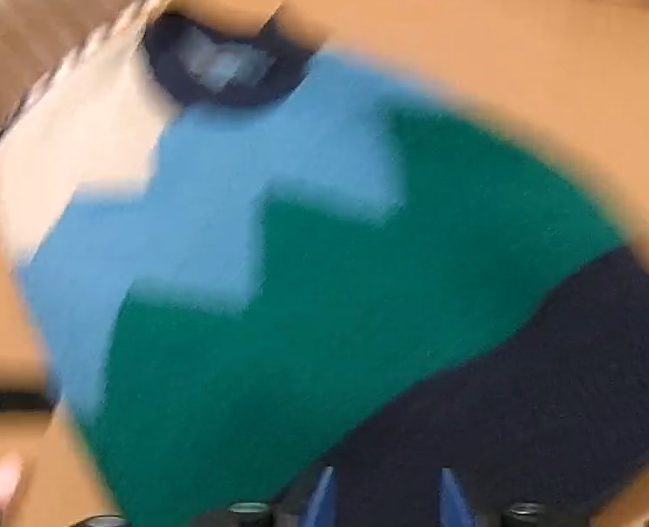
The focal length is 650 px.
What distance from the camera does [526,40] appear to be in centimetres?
41.1

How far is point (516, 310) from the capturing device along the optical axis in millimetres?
254

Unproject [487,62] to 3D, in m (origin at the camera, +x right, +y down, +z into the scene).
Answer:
(0.104, -0.135, 0.411)

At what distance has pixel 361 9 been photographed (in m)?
0.523

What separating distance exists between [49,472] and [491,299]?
9.71 inches

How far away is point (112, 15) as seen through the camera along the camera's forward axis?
46.82 inches

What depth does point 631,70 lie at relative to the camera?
36.0cm

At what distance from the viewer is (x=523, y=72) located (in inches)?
15.34

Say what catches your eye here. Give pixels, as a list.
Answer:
- sweater (324,282)

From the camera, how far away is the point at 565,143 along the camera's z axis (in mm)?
336

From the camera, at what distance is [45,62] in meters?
1.139

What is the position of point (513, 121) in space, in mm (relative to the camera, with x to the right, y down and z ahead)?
(107, -84, 362)
